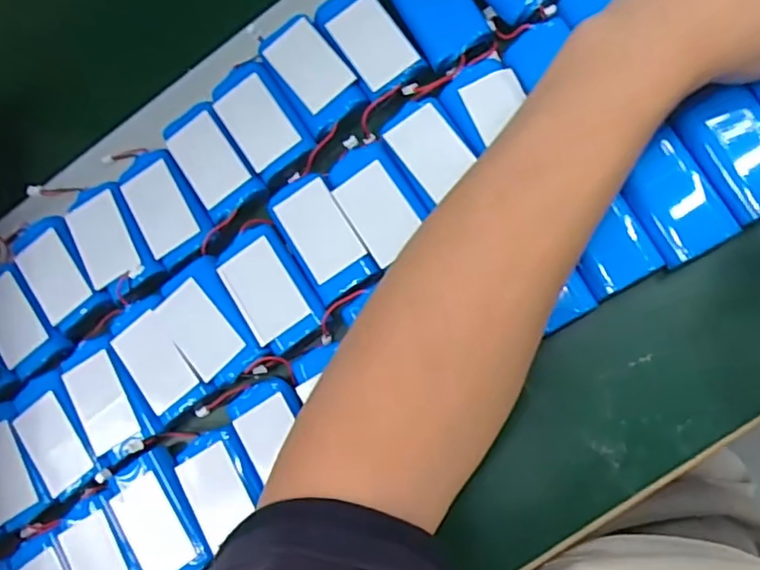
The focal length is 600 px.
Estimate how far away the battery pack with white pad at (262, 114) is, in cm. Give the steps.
Endpoints: (229, 73), (291, 163)
True size ≈ 6.1 cm
Size in the image = √((291 - 229)² + (163 - 73)²) = 109 px
Distance = focal length × true size / size in the image = 600 × 6.1 / 109 = 33.6 cm
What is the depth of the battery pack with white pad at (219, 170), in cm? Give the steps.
Endpoints: (181, 116), (240, 205)
True size ≈ 6.0 cm
Size in the image = √((240 - 181)² + (205 - 116)²) = 107 px
Distance = focal length × true size / size in the image = 600 × 6.0 / 107 = 33.6 cm
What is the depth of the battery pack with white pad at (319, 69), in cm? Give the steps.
Endpoints: (280, 28), (343, 117)
True size ≈ 6.0 cm
Size in the image = √((343 - 280)² + (117 - 28)²) = 109 px
Distance = focal length × true size / size in the image = 600 × 6.0 / 109 = 33.0 cm
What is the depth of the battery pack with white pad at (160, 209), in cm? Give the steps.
Endpoints: (134, 159), (192, 252)
True size ≈ 6.2 cm
Size in the image = √((192 - 134)² + (252 - 159)²) = 110 px
Distance = focal length × true size / size in the image = 600 × 6.2 / 110 = 33.8 cm
